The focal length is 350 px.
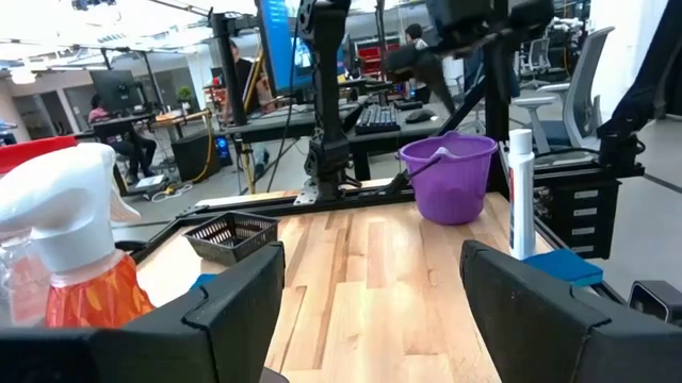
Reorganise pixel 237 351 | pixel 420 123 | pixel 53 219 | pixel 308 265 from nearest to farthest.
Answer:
pixel 237 351
pixel 53 219
pixel 308 265
pixel 420 123

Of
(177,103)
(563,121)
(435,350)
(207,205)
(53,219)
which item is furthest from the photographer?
(177,103)

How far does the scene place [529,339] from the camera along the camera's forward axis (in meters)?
0.07

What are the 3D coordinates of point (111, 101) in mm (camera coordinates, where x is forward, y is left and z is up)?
(3876, 2641, 1060)

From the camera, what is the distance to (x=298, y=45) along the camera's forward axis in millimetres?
1143

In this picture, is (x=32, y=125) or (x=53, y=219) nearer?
(x=53, y=219)

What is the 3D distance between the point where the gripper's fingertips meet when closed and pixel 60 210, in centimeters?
16.7

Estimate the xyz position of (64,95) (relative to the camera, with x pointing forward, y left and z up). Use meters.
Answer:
(4.624, 3.790, 1.353)

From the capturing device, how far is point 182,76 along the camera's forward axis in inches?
190.75

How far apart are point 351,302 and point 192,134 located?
4.88m

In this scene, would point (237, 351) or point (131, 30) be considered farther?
point (131, 30)

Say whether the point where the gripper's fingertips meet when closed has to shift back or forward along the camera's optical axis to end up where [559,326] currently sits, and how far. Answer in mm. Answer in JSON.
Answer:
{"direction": "back", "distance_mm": 44}

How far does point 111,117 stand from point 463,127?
14.723 feet

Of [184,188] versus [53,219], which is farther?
[184,188]

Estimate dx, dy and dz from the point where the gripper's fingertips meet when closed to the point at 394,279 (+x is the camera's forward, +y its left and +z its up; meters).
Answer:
(0.382, -0.062, -0.101)

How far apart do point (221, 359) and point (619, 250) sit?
88.88 inches

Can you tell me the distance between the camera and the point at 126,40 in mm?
4615

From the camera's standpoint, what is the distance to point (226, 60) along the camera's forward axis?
124.0 cm

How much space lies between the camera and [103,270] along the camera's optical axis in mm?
190

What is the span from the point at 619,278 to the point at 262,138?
1.71 meters

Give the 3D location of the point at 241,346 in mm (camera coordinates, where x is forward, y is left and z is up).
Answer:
(72, 22, -32)

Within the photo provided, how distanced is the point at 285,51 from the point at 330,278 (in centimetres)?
80.9

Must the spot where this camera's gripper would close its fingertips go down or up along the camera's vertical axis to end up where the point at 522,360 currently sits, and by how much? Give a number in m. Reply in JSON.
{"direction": "down", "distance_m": 0.018}

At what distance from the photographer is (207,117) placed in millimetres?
4827

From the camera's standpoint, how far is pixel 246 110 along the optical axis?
137.7cm

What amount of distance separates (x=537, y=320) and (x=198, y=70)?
217.76 inches

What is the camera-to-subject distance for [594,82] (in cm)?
212.2
